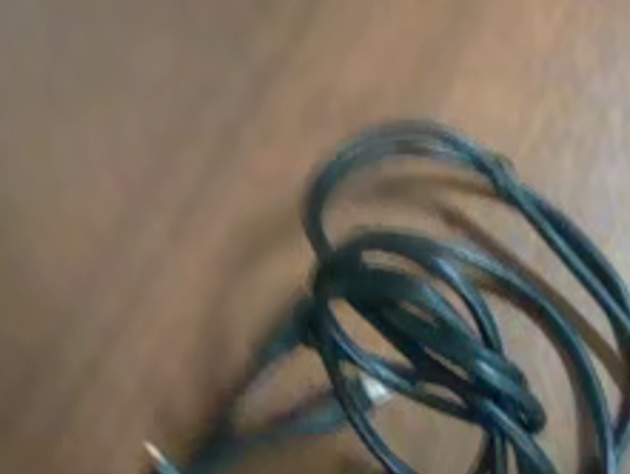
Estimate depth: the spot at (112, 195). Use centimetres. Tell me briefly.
Maybe 39.8 cm.
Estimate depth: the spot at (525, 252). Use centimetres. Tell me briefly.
Maybe 36.7 cm.
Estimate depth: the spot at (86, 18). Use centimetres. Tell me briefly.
Maybe 44.3 cm.
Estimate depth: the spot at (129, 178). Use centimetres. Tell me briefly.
Maybe 40.1 cm.
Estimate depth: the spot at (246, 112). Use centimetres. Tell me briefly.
Maybe 41.0 cm.
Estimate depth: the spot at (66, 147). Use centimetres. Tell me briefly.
Maybe 41.1 cm.
